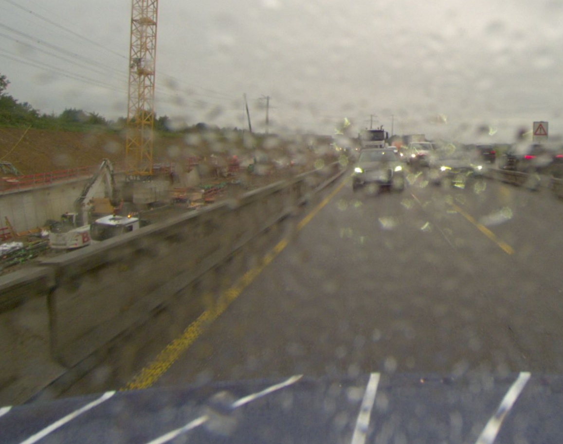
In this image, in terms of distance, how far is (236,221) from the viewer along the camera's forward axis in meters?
7.03

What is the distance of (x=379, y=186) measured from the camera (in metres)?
14.3

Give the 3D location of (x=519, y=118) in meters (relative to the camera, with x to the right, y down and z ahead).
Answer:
(20.86, -8.70, 34.38)

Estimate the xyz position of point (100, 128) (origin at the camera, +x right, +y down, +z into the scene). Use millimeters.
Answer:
(-28761, -16042, 80669)

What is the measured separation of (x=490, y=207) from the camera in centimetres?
1066

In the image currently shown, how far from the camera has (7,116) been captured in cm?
6432

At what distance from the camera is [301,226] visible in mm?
9552

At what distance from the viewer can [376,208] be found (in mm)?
11628

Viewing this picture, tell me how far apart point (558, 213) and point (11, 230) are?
153 ft

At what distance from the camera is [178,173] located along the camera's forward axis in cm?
8026

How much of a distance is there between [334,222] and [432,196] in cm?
506

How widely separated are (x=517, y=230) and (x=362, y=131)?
121ft

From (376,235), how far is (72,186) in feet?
174

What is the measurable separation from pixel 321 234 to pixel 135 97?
4210 centimetres

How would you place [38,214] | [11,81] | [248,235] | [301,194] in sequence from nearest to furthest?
1. [248,235]
2. [301,194]
3. [38,214]
4. [11,81]

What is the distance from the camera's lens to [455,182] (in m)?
16.2

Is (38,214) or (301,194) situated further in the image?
(38,214)

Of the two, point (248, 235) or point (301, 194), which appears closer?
point (248, 235)

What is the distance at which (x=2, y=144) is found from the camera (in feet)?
188

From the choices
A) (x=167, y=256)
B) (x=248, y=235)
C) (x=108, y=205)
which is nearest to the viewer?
(x=167, y=256)

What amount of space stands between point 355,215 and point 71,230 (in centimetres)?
2777

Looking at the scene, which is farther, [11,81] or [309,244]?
[11,81]

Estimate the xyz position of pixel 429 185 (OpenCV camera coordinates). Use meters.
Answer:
(6.19, -1.42, 17.32)
